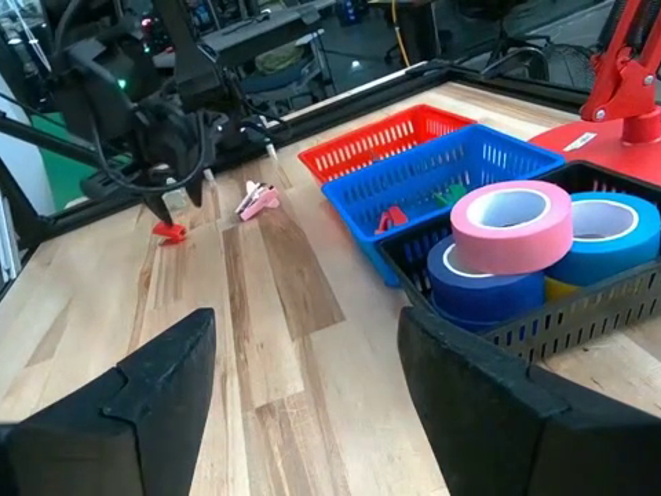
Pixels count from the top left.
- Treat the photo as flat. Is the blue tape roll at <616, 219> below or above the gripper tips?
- Above
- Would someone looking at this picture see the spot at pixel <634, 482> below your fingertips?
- Yes
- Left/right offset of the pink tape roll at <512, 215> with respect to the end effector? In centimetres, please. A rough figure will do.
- 13 centimetres to the right
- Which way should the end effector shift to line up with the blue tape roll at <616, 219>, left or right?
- Right
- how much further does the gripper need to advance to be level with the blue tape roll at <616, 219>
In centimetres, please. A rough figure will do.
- Approx. 15 centimetres
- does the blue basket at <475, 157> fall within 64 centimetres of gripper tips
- Yes
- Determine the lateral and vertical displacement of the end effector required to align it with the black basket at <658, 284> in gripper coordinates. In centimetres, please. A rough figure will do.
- 18 centimetres to the right and 4 centimetres down
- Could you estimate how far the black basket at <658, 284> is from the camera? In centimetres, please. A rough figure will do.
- Approx. 22 centimetres
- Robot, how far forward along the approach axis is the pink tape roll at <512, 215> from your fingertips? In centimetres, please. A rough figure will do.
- Approx. 15 centimetres
